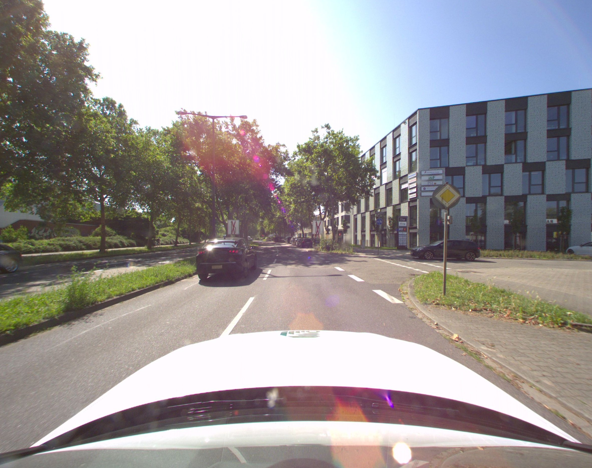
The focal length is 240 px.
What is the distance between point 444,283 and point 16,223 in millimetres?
45755

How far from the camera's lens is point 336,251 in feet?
79.2

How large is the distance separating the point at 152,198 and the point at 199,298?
28.9 metres

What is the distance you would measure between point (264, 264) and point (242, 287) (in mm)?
6880

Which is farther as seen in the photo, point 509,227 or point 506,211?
point 506,211

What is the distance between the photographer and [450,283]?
760cm

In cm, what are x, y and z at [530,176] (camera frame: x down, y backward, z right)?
(-662, -2854, 2747)

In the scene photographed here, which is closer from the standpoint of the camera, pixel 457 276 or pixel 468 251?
pixel 457 276

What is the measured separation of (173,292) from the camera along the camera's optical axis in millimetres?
7415

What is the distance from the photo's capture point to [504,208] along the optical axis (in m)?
28.9

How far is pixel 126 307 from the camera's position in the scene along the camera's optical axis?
18.7 ft

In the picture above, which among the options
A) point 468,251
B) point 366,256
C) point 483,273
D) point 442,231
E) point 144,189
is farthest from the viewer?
point 442,231

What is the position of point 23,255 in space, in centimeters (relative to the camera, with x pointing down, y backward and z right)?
(114, -1298, -1447)

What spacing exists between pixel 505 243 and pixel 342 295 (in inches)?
1600

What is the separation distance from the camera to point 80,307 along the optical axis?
17.2 ft

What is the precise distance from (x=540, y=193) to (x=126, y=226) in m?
64.5

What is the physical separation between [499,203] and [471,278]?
89.8ft

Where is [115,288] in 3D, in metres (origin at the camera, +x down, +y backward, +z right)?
(1.52, -6.83, -5.06)

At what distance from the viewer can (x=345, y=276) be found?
9580 mm

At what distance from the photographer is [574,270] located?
36.4 feet

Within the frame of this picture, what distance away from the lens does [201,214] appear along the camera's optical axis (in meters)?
55.7

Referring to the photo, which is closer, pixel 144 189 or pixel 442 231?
pixel 144 189

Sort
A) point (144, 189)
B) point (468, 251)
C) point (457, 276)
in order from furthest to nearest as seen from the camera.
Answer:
point (144, 189), point (468, 251), point (457, 276)
